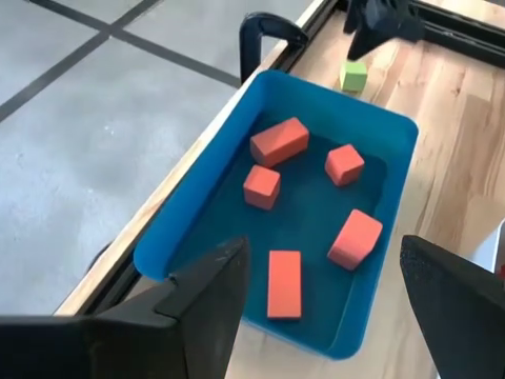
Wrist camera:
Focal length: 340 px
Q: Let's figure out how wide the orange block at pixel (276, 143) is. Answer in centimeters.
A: About 3.8 cm.
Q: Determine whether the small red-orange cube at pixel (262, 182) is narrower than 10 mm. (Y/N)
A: N
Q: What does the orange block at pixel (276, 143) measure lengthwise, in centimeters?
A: 6.7 cm end to end.
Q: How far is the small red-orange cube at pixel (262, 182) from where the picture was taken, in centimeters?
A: 34.2 cm.
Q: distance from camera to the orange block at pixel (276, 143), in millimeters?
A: The camera is 368 mm from the orange block at pixel (276, 143).
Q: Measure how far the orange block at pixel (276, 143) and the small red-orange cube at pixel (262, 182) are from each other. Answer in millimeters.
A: Around 51 mm, point to point.
